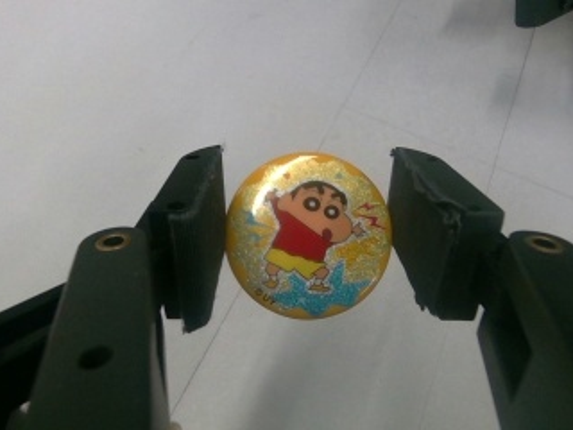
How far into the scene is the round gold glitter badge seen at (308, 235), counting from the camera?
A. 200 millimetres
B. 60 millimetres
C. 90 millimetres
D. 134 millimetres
C
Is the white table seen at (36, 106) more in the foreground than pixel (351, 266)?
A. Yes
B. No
B
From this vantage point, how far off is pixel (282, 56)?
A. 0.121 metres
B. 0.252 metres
B
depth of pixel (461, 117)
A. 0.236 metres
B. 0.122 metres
A
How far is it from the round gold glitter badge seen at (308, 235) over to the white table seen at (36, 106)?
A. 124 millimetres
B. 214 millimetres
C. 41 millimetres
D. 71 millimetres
B
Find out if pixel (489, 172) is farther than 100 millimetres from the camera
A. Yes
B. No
A
